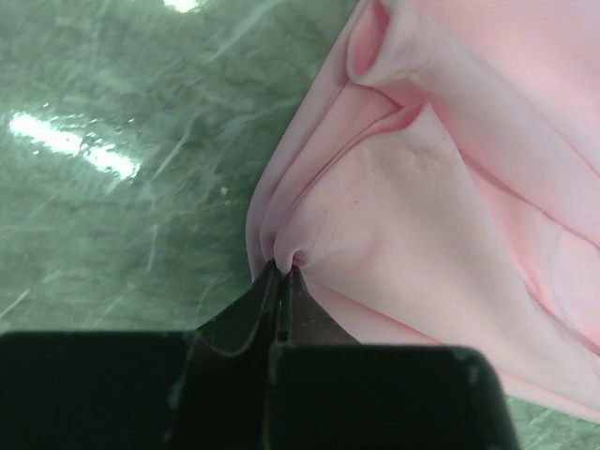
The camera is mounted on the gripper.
**Question:** If I drew a straight line from the surface at (294, 248) to the surface at (208, 202), how long would it be?
a. 3.6 cm
b. 6.9 cm
c. 1.9 cm
**Answer:** a

**Question:** If I drew a straight line from the surface at (483, 93) to the surface at (95, 190), how long would it be?
a. 28.3 cm
b. 14.1 cm
**Answer:** b

**Question:** If I drew a straight line from the surface at (442, 214) to the surface at (364, 309), how long would it be?
a. 3.5 cm
b. 9.0 cm
c. 5.6 cm
**Answer:** c

